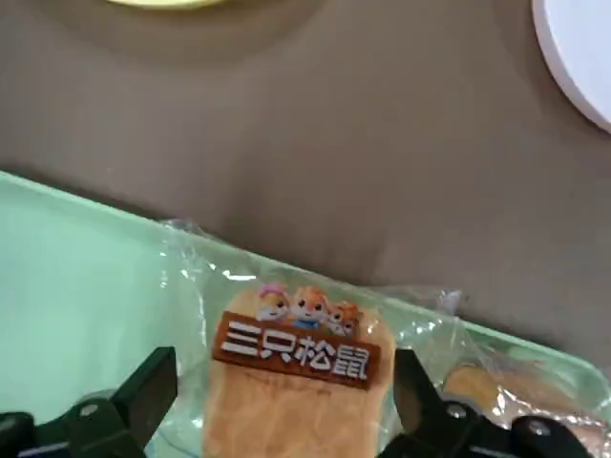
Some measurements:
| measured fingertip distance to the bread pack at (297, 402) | 2 cm |
